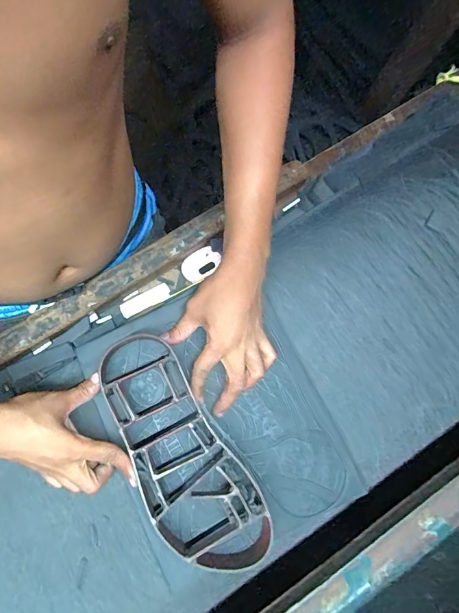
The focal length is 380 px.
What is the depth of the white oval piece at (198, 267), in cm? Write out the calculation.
Edges: (184, 278), (218, 252)
Real size ~ 6.1 cm
Apparent size = sqrt((218 - 184)**2 + (278 - 252)**2) = 43 px
Distance = focal length * real size / apparent size = 380 * 6.1 / 43 = 53.9 cm
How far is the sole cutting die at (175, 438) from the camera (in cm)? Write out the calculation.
Edges: (109, 348), (247, 568)
Real size ~ 28.0 cm
Apparent size = sqrt((247 - 109)**2 + (568 - 348)**2) = 260 px
Distance = focal length * real size / apparent size = 380 * 28.0 / 260 = 40.9 cm
